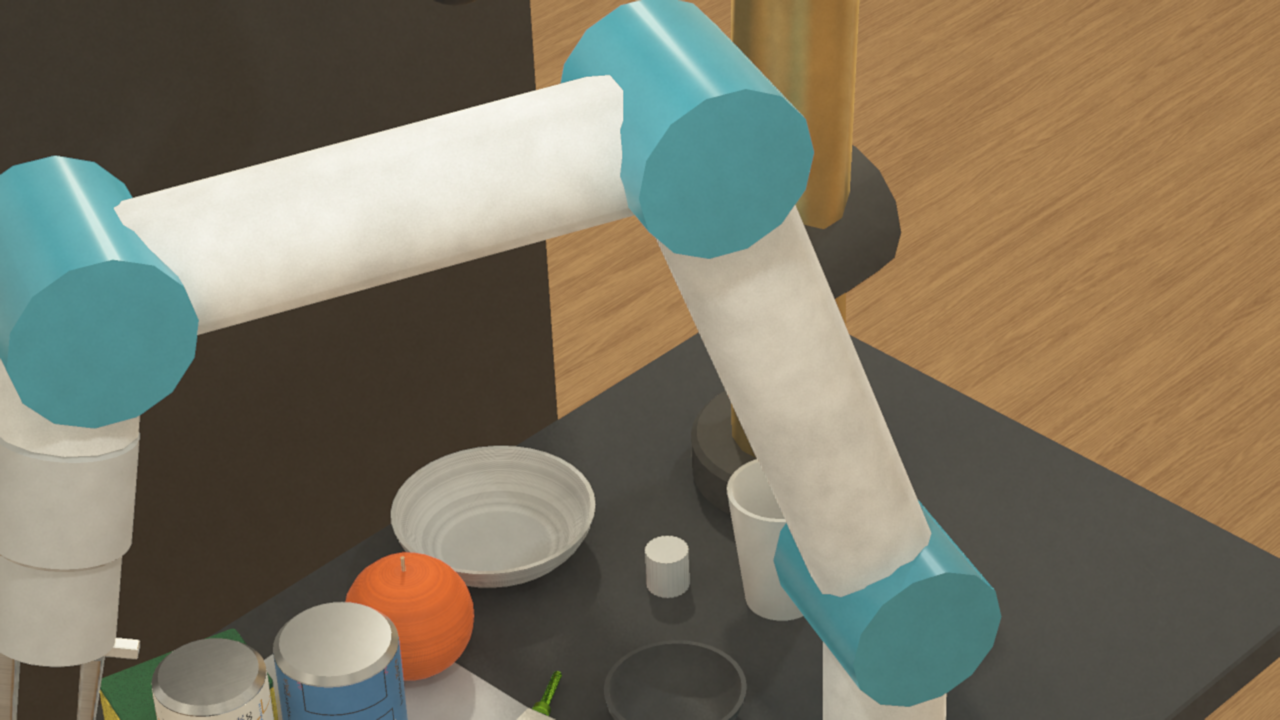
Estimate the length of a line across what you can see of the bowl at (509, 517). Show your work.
True size ≈ 13.3 cm
Edges: (391, 517), (593, 517)
Size in pixels = 593 − 391 = 202 px
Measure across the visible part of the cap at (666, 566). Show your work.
True size ≈ 3.9 cm
Edges: (666, 536), (668, 597)
Size in pixels = √((668 − 666)² + (597 − 536)²) = 61 px
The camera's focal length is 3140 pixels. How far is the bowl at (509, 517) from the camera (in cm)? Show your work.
Distance = focal length × true size / size in pixels = 3140 × 13.3 / 202 = 206.7 cm
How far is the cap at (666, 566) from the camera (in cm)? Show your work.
Distance = focal length × true size / size in pixels = 3140 × 3.9 / 61 = 200.8 cm
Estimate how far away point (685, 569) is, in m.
2.028
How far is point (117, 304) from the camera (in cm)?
143.6
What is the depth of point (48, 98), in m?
2.076
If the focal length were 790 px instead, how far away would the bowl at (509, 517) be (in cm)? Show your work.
Distance = focal length × true size / size in pixels = 790 × 13.3 / 202 = 52.0 cm
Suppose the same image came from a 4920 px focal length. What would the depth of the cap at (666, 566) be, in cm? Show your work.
Distance = focal length × true size / size in pixels = 4920 × 3.9 / 61 = 314.6 cm
